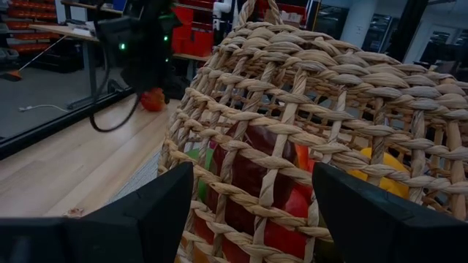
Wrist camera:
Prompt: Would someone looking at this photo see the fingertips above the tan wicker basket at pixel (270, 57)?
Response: No.

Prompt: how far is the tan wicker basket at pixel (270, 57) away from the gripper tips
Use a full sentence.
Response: The straight-line distance between the gripper tips and the tan wicker basket at pixel (270, 57) is 9.1 cm.

